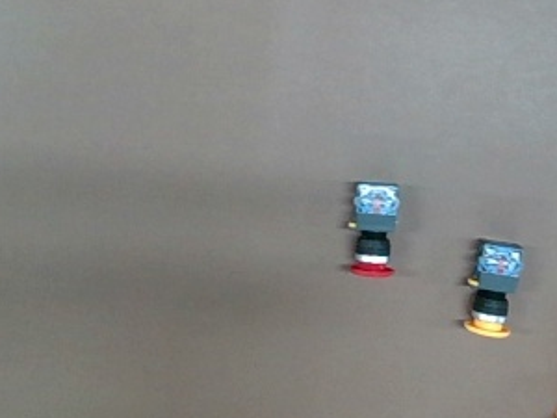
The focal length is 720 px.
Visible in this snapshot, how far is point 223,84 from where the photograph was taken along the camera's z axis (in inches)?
24.01

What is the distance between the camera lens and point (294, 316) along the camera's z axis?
0.63 meters

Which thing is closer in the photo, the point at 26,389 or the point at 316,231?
the point at 316,231

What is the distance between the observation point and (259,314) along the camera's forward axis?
2.081 feet

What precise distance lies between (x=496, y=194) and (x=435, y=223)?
0.189ft

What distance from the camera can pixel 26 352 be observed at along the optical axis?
66.5cm

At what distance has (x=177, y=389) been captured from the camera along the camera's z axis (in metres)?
0.65

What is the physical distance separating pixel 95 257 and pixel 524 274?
37.1cm

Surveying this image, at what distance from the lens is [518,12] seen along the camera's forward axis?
569mm

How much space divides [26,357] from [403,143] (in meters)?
0.38

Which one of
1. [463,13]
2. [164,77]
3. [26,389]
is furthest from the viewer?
[26,389]

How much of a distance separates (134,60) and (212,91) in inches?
2.78

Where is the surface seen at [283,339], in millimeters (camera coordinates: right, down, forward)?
(5, 113, 635)

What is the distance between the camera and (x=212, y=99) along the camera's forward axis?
0.61m

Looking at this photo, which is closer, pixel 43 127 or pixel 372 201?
pixel 372 201

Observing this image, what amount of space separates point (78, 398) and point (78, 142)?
9.00 inches

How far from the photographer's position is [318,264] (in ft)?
2.04

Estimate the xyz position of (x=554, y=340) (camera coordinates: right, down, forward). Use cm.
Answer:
(24.0, 11.5, 60.5)

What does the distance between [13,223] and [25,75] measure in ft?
0.42

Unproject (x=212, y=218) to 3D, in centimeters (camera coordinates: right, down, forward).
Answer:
(-5.5, 0.8, 62.7)

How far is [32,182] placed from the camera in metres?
0.64

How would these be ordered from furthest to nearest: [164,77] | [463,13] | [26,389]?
[26,389] > [164,77] > [463,13]
